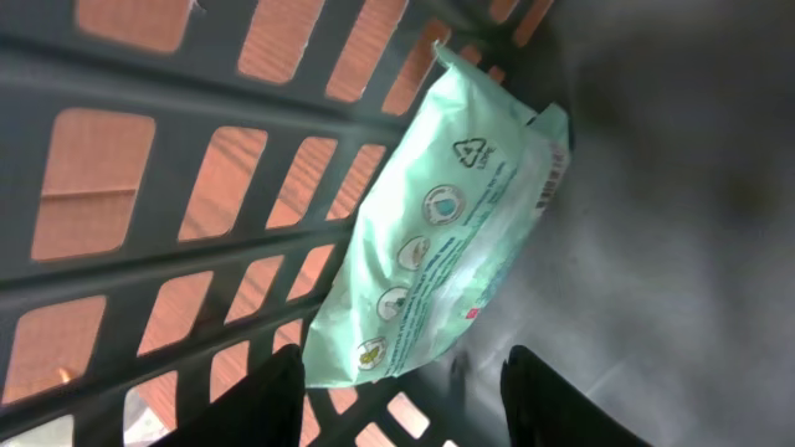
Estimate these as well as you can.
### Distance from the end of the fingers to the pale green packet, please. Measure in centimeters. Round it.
Approx. 5 cm.

